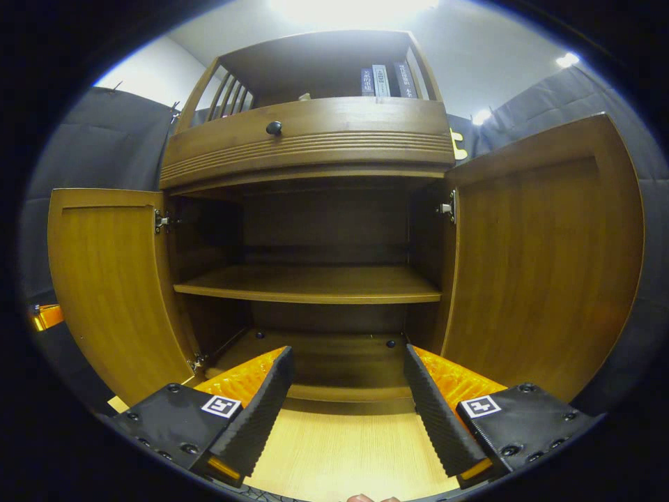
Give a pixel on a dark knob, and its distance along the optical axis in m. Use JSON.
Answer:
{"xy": [274, 127], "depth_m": 0.285}

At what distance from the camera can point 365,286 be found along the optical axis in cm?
40.7

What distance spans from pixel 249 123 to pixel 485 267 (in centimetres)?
42.6

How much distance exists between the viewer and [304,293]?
1.217ft

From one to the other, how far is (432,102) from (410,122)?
0.08 meters

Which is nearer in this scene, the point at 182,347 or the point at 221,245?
the point at 182,347

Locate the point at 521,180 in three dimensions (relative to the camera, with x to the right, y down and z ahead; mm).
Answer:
(170, -76, 143)

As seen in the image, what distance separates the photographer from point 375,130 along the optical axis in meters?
0.29

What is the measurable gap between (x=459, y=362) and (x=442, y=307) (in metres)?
0.11

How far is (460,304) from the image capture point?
0.898 ft

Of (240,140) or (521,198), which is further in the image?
(240,140)

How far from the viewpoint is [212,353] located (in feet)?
1.59

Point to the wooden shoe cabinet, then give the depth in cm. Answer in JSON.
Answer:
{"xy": [307, 139], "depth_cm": 29.9}

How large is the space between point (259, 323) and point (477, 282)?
2.417 feet

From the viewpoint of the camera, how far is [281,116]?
0.30 m

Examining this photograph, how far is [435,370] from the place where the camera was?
0.327 feet

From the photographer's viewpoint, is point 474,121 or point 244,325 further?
point 474,121

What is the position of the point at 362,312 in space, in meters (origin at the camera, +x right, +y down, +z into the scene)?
(0.092, 0.232, 0.709)

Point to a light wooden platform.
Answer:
[349,446]

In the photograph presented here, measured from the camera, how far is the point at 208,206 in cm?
52.4
